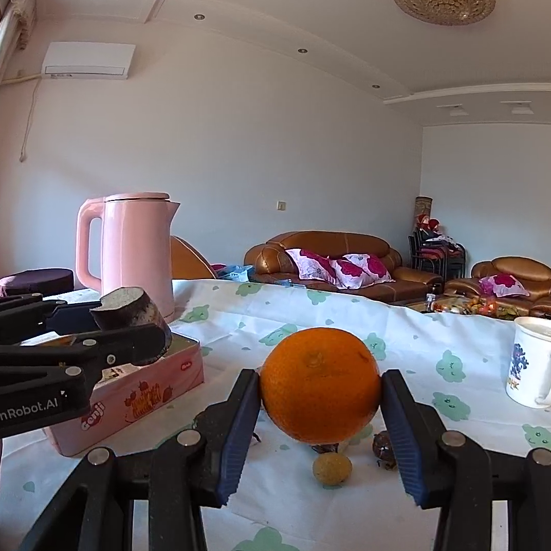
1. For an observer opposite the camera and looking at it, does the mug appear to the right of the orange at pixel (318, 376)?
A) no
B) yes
A
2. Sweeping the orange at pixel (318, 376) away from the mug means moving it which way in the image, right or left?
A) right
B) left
B
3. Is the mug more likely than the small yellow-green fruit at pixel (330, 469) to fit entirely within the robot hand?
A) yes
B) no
B
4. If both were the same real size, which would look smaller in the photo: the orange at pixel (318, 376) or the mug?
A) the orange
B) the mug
B
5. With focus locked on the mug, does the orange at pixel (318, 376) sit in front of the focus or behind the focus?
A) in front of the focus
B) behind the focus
A
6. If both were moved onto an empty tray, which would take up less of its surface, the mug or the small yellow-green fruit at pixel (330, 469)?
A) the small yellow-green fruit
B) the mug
A
